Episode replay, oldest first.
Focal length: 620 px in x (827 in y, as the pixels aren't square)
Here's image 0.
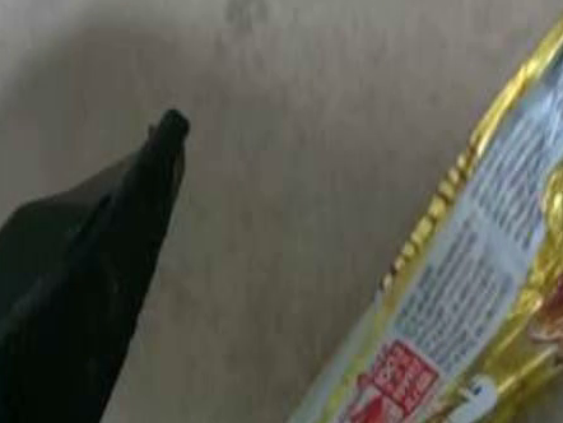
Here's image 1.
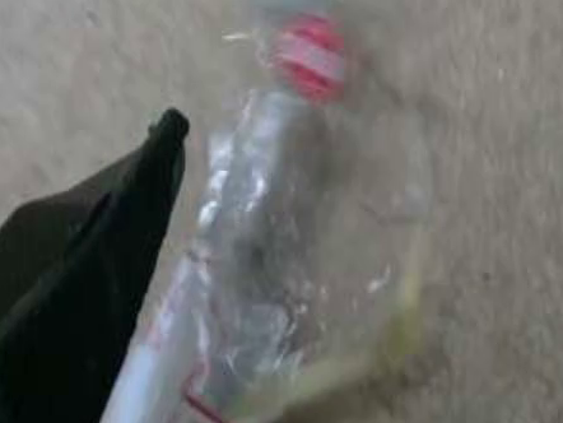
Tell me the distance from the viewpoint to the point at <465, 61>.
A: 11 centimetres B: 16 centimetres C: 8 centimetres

B

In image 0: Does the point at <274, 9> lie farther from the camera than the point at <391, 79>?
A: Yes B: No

A

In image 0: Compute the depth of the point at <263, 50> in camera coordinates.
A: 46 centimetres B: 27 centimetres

B

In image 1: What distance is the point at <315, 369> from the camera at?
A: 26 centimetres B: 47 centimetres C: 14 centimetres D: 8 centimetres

C

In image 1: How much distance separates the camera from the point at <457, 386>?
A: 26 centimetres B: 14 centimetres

B

